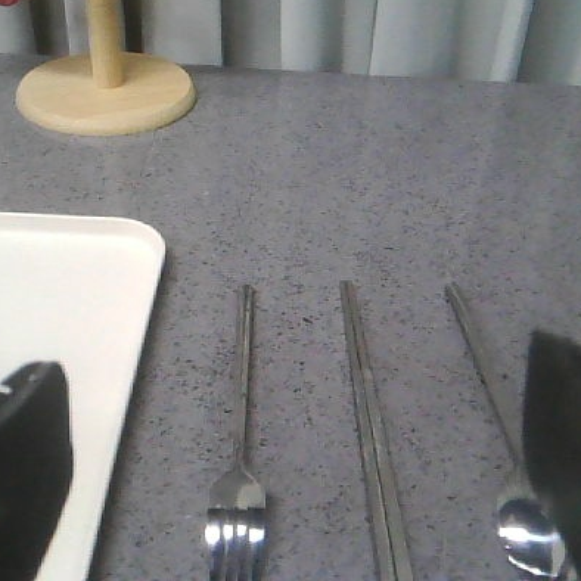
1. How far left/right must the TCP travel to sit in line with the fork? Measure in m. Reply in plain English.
The horizontal offset in the image from the tool tip to the fork is 0.025 m to the left.
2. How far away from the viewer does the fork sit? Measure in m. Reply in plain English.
The fork is at a depth of 0.298 m.
